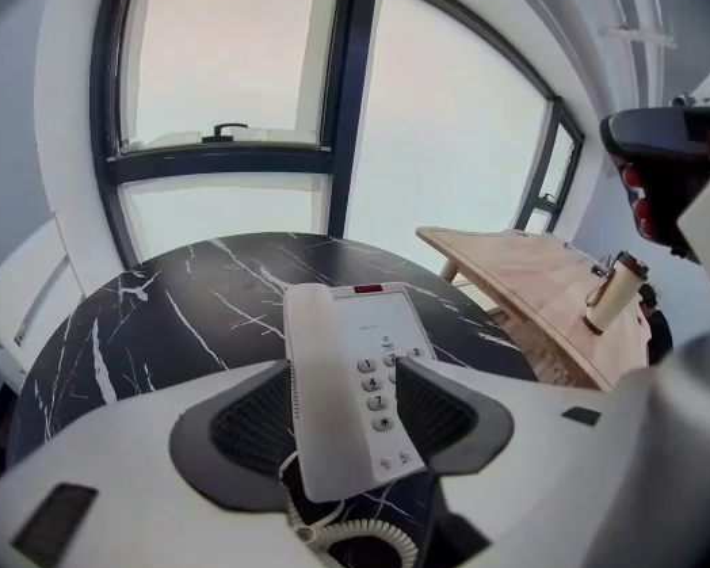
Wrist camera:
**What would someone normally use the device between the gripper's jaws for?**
It is a telephone, normally used for making and receiving voice calls.

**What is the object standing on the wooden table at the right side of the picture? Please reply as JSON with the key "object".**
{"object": "cream-coloured tumbler with a brown lid"}

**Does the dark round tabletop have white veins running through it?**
Yes, it does.

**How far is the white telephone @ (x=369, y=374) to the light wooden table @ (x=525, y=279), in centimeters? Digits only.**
51.4

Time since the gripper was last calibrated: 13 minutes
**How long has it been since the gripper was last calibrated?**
It has been 13 minutes since the gripper was last calibrated.

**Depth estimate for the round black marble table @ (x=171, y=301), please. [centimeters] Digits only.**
26.7

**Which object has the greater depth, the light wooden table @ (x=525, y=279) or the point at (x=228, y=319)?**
light wooden table @ (x=525, y=279)

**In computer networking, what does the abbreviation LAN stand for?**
Local area network

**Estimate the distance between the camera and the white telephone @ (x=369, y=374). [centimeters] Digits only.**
19.3

